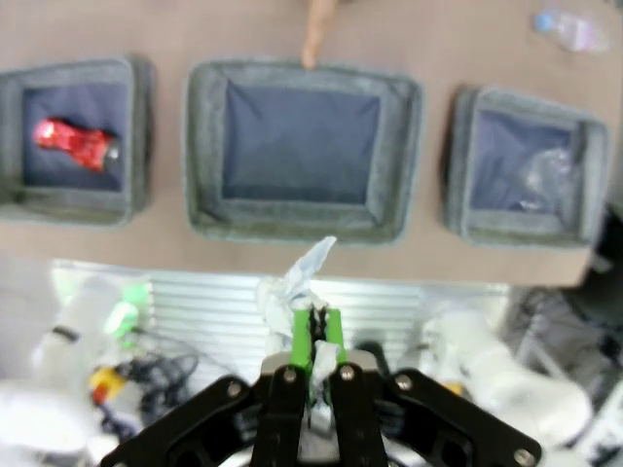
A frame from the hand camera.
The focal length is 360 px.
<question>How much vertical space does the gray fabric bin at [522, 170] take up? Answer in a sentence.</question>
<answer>Its top is 8.0 centimetres up.</answer>
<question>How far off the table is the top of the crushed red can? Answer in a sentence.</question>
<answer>Its top is 5.2 centimetres up.</answer>
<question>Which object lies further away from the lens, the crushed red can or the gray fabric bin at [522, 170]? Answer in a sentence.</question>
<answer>The gray fabric bin is further away.</answer>
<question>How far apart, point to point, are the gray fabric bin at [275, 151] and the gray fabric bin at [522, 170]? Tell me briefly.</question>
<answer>39.5 centimetres or so.</answer>
